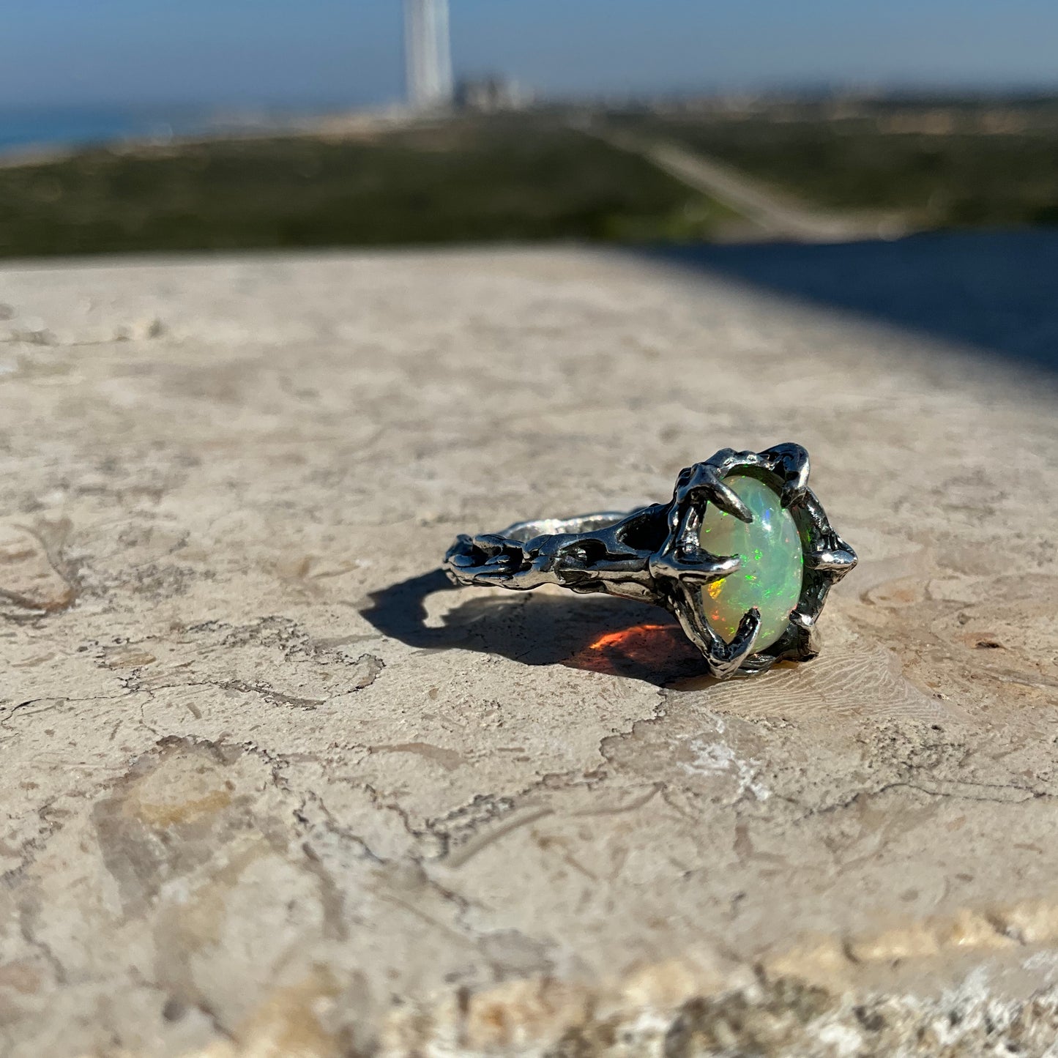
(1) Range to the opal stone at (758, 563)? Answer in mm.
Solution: 115mm
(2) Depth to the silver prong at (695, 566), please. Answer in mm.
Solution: 112mm
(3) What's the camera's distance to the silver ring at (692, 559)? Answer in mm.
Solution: 112mm
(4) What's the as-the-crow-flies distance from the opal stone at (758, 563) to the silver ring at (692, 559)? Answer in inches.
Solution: 0.2in
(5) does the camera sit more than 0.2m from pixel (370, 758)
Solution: Nope
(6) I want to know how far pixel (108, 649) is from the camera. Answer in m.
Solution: 0.124m
